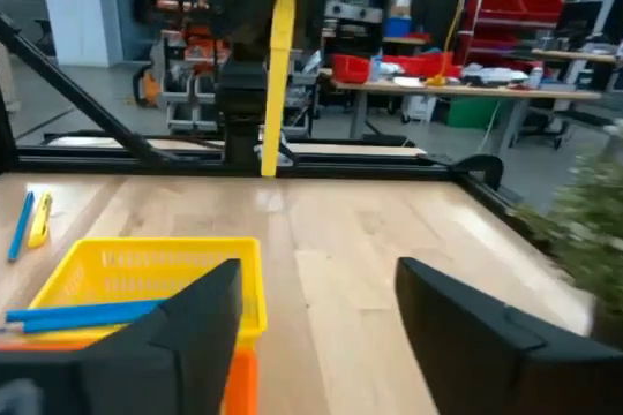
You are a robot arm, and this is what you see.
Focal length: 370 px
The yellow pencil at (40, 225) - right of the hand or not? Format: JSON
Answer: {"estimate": false}
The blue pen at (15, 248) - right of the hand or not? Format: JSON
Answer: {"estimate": false}
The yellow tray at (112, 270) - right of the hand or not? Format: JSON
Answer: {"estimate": false}
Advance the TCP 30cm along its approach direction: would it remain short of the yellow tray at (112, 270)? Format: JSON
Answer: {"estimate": false}
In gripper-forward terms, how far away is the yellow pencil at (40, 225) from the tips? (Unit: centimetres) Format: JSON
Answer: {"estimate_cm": 29}
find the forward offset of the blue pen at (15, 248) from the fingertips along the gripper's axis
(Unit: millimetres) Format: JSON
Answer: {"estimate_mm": 244}
